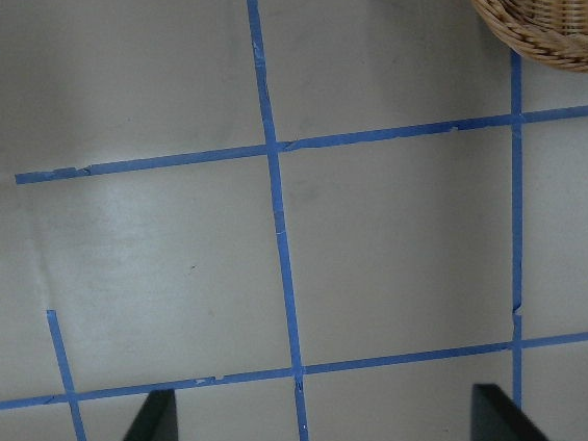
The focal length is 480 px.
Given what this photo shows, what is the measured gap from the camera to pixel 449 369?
0.527 m

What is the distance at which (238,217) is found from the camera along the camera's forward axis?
0.477 meters

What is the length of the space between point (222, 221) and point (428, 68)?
0.243 m

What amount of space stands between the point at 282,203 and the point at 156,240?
131 millimetres

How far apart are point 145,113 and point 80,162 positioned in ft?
0.259

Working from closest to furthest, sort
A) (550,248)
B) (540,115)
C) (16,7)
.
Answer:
(16,7)
(540,115)
(550,248)

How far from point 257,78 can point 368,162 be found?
0.132 m

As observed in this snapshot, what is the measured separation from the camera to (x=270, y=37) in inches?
17.29

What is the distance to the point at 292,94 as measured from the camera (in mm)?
452

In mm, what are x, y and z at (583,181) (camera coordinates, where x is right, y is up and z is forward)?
(287, 39, 485)

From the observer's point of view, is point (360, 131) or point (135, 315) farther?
point (135, 315)

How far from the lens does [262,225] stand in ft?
1.574

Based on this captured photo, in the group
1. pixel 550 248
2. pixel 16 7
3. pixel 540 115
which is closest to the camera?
pixel 16 7

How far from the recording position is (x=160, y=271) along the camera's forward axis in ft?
1.597

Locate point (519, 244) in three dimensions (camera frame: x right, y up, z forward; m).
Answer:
(0.230, -0.025, 0.497)

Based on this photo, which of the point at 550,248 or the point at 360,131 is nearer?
the point at 360,131

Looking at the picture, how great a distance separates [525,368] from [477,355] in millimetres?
58

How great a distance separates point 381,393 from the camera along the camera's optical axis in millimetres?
530

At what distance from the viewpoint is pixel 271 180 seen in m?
0.470

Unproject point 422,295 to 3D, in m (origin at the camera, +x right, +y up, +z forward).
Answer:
(0.133, -0.079, 0.505)

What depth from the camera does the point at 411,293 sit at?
504mm

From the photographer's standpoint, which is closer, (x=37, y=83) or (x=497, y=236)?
(x=37, y=83)

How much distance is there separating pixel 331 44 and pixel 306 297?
24.9 centimetres
